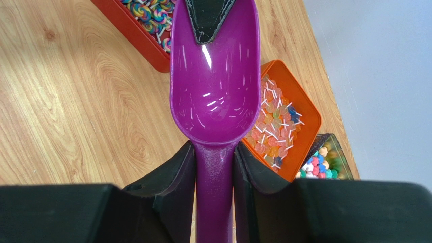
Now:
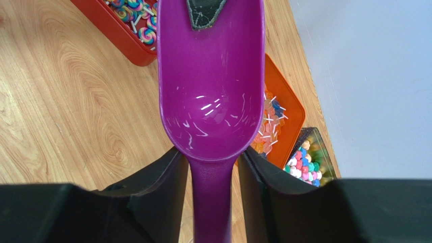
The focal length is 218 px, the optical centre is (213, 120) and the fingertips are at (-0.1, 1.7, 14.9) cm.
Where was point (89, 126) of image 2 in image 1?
[118, 125]
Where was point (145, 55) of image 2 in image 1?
[167, 63]
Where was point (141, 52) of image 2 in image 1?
[164, 60]
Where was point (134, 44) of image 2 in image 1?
[158, 53]
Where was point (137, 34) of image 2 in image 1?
[161, 44]
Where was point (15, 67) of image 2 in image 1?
[61, 73]
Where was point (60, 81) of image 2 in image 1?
[95, 85]
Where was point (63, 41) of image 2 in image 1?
[99, 51]
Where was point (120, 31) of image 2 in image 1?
[147, 42]
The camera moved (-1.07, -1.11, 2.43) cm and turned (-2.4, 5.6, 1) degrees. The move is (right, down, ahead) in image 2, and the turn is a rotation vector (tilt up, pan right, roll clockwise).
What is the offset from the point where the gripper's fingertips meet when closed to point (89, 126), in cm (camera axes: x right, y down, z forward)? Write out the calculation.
Match in image 1: (118, 125)
Lens distortion: small
With the camera's turn undone = (118, 125) rotated by (2.4, -5.6, -1) degrees = (91, 118)
Parallax in y = 118 - 126 = -8 px, too small to triangulate
Depth ≈ 28.2 cm
Right of the camera = (x - centre x) * depth / focal length = (89 - 213) * 28.2 / 218 = -16.0 cm
Down from the camera = (y - centre y) * depth / focal length = (126 - 120) * 28.2 / 218 = 0.8 cm
From the fingertips = (right, down, depth) - fingertips = (-16.0, 0.8, 28.2) - (-0.1, 1.7, 14.9) = (-15.9, -0.9, 13.3) cm
Between the fingers? no
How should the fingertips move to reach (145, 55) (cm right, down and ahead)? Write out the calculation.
Match in image 1: (167, 63)
Lens distortion: small
With the camera's turn undone = (167, 63) rotated by (2.4, -5.6, -1) degrees = (142, 53)
Parallax in x = 142 - 145 = -3 px, too small to triangulate
Depth ≈ 28.9 cm
Right of the camera = (x - centre x) * depth / focal length = (145 - 213) * 28.9 / 218 = -9.0 cm
Down from the camera = (y - centre y) * depth / focal length = (55 - 120) * 28.9 / 218 = -8.6 cm
From the fingertips = (right, down, depth) - fingertips = (-9.0, -8.6, 28.9) - (-0.1, 1.7, 14.9) = (-8.9, -10.3, 14.0) cm
Between the fingers? no
